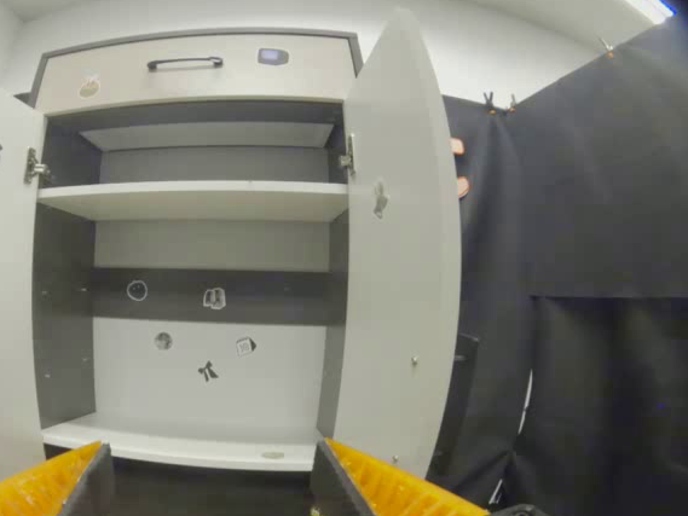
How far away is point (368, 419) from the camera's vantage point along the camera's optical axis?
1.327 feet

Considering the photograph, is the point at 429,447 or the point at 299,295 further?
the point at 299,295

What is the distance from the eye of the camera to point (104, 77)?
18.89 inches

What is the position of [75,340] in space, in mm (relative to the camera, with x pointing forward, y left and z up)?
(630, 535, -186)

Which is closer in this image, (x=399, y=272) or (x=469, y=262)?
(x=399, y=272)

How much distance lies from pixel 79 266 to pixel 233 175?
401mm

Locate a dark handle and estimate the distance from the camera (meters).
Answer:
(186, 62), 0.516 meters

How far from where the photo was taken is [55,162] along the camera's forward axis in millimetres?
514

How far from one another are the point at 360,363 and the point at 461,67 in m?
1.499

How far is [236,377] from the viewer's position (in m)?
0.810

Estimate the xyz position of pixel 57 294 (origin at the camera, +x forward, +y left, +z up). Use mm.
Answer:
(549, 503, -65)

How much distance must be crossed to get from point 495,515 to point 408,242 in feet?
0.940

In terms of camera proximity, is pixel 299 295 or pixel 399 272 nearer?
pixel 399 272

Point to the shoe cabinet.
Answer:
[196, 207]

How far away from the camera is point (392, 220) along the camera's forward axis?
392 millimetres

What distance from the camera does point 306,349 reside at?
851 mm

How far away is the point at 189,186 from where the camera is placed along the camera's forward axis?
50.2 cm

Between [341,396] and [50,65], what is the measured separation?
0.793m

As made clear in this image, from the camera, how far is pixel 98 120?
0.526 meters
